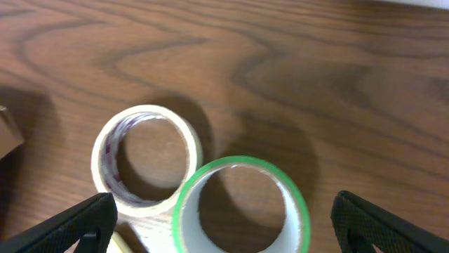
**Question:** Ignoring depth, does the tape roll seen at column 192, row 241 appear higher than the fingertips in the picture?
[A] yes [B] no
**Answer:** B

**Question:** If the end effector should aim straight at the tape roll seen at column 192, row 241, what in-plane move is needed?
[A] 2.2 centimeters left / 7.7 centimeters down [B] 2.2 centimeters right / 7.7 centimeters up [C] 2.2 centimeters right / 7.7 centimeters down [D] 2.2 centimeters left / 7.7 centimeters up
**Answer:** A

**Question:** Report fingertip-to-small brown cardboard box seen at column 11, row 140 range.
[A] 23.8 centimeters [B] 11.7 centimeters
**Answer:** A

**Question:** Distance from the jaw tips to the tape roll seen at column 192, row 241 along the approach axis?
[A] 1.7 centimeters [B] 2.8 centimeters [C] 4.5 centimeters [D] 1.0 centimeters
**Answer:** C

